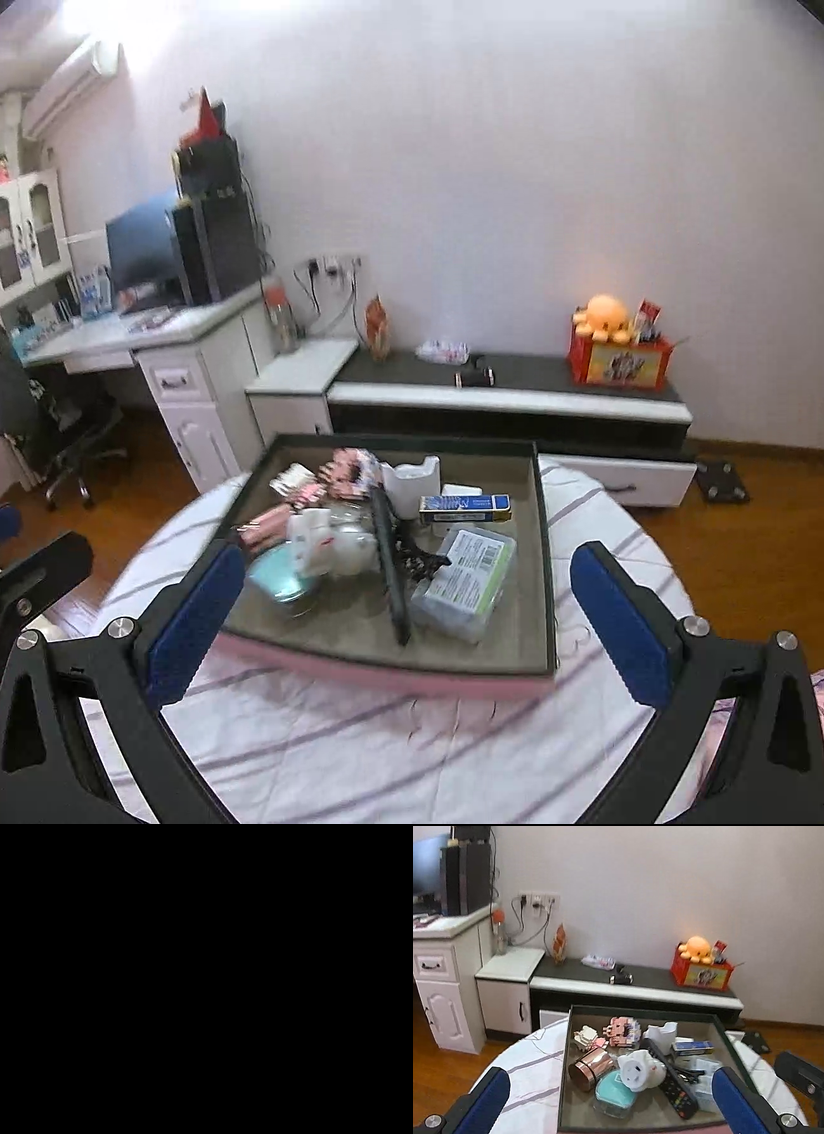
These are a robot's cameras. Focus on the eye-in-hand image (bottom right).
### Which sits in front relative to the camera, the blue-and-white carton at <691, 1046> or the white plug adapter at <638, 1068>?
white plug adapter

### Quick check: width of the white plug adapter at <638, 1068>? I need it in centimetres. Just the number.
6.2

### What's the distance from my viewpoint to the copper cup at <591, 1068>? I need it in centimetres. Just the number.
32.5

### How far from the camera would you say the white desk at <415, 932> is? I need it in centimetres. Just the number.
81.2

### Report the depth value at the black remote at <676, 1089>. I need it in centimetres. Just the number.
31.9

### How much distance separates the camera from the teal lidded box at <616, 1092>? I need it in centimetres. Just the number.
30.5

